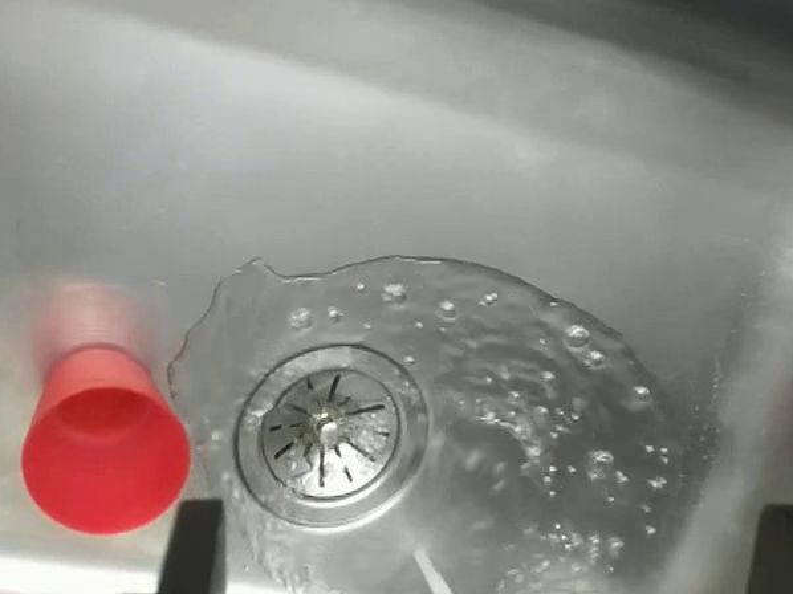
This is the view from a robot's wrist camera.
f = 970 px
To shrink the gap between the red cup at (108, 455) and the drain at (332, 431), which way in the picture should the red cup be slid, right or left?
Right.
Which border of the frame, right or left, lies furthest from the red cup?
Right.
